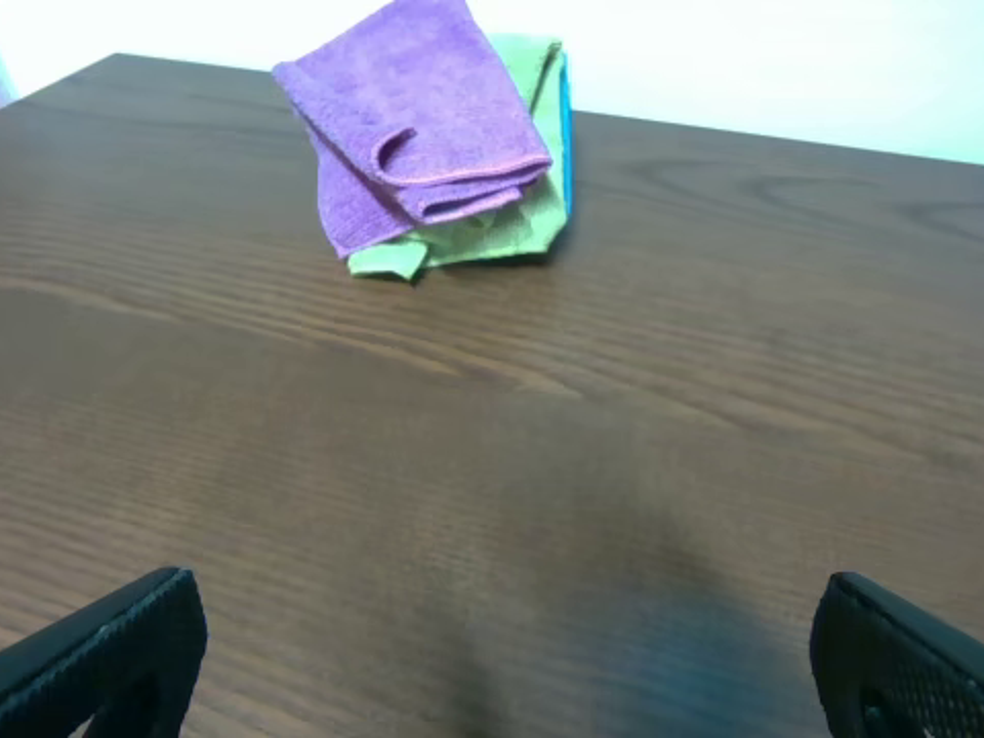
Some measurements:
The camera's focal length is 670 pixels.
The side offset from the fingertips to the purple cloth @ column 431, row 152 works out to 1.4 inches to the left.
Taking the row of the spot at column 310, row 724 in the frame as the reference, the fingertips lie above it.
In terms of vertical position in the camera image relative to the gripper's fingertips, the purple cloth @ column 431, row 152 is further up.
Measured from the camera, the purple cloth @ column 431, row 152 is 13.2 inches away.
